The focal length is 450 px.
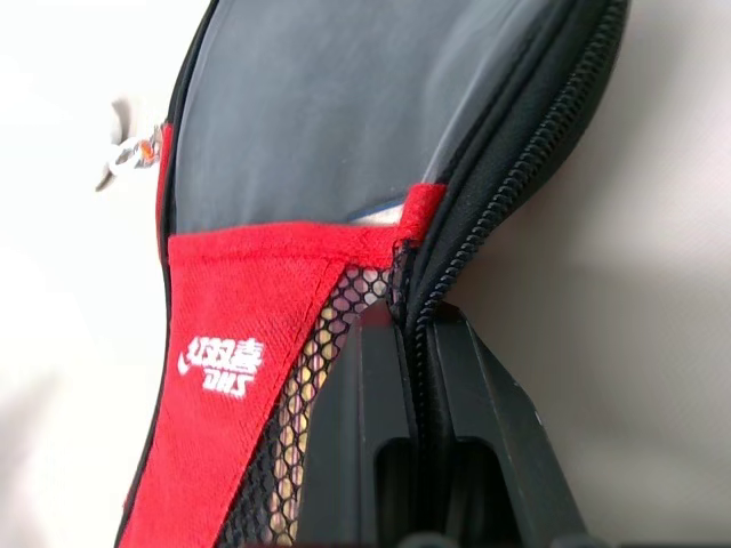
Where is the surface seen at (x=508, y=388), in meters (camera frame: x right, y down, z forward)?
(0.022, 0.017, 0.067)

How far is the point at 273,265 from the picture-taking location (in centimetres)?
11.6

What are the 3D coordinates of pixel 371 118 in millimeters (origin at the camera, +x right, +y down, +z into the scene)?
(3, -41, 120)

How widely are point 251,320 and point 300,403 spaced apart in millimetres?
27

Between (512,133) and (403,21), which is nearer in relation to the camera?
(512,133)

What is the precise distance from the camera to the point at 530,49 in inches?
3.07

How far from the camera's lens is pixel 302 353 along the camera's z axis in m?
0.103

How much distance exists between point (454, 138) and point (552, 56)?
0.068 ft

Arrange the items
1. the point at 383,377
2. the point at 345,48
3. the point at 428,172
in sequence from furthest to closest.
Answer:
the point at 345,48, the point at 428,172, the point at 383,377

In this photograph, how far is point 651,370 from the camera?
86mm

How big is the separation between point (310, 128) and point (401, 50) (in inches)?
1.30

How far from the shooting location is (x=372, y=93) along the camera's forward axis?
122 millimetres

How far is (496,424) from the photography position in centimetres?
6.2

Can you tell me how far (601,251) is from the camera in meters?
0.095

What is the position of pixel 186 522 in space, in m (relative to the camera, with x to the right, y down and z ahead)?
(-0.045, 0.065, 0.117)

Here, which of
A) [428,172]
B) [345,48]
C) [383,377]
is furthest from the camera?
[345,48]

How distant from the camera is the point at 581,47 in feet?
0.240

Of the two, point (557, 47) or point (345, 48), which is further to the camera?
point (345, 48)

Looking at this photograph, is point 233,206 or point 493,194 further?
point 233,206

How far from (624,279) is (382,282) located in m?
0.050

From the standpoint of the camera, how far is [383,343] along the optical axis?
74mm

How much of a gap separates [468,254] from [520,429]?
3.1 cm

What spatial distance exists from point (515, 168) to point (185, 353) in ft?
0.350
